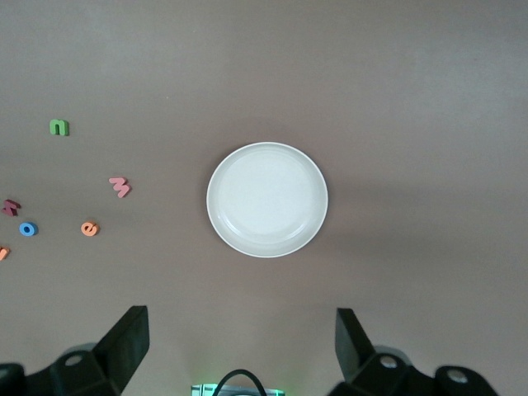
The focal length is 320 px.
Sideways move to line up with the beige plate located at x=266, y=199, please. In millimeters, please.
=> 16 millimeters right
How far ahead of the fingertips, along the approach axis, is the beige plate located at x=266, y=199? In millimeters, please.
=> 383 millimeters
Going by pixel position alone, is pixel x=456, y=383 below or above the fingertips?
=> below
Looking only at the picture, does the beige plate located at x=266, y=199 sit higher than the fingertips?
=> yes
